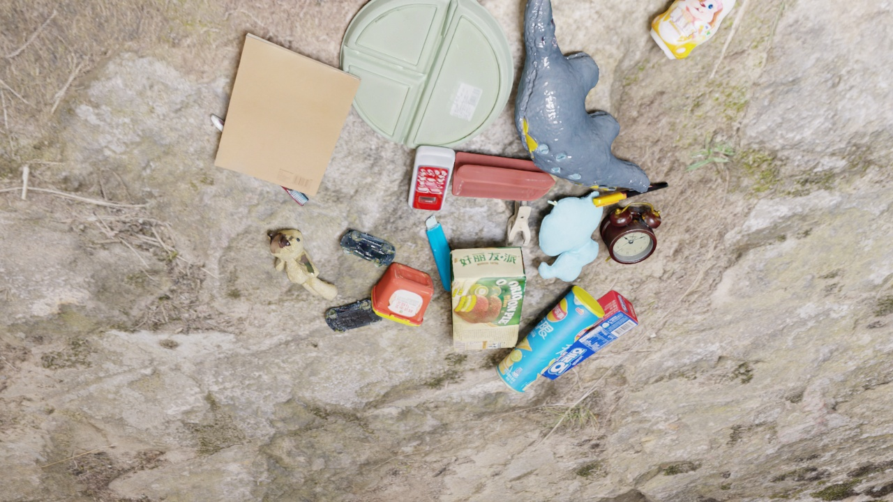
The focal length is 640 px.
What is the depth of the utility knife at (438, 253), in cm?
105.7
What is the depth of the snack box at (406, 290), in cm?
107.2
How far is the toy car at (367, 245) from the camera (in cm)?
102.9
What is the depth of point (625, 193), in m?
0.963
